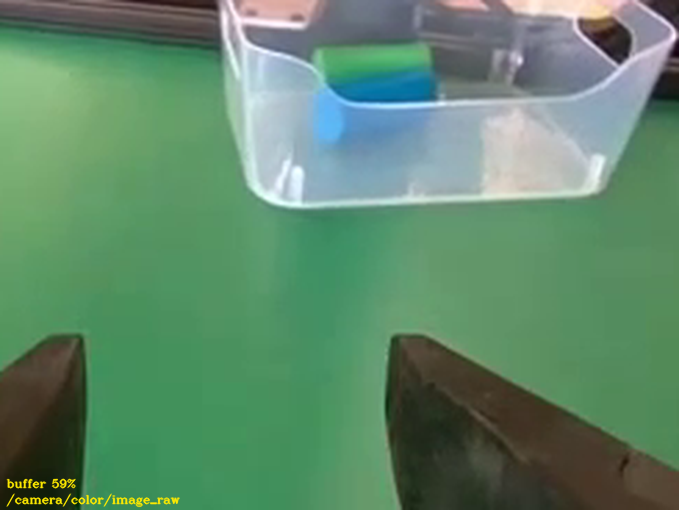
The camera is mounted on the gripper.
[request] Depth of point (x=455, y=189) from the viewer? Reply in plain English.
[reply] The estimated depth of point (x=455, y=189) from the camera is 44.0 centimeters.
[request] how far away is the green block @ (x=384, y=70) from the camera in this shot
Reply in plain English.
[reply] Along the camera's viewing axis, the green block @ (x=384, y=70) is 48.9 centimeters out.
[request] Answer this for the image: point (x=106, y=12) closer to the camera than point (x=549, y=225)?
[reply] No.
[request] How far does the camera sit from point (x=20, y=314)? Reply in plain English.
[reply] Relative to the camera, point (x=20, y=314) sits at a depth of 34.4 centimeters.
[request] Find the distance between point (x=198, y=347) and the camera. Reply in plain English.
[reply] From the look of it, point (x=198, y=347) is 34.0 centimeters from the camera.
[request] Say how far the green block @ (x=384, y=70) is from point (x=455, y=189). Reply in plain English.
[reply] The distance separating the green block @ (x=384, y=70) and point (x=455, y=189) is roughly 8.9 centimeters.
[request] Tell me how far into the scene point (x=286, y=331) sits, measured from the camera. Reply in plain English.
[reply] The range from the camera to point (x=286, y=331) is 35.6 centimeters.
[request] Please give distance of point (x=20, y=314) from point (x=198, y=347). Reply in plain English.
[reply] The estimated distance from point (x=198, y=347) to point (x=20, y=314) is 7.4 centimeters.
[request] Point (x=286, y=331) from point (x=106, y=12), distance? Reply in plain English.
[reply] The distance from point (x=286, y=331) to point (x=106, y=12) is 31.6 centimeters.
